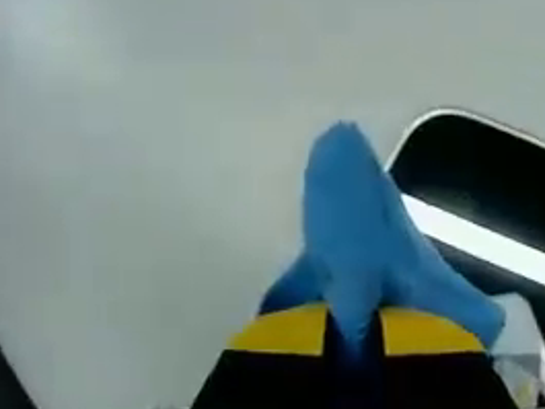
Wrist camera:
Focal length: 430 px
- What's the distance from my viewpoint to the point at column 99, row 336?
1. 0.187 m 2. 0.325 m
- 1
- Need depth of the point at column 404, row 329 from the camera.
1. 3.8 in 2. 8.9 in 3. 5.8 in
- 1
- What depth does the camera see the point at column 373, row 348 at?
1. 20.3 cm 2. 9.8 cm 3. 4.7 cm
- 2
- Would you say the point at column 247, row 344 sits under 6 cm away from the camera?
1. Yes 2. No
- 2
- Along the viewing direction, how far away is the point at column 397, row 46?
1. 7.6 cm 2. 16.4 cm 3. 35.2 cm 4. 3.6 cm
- 2
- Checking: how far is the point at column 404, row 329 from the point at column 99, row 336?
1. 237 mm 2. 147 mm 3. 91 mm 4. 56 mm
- 2
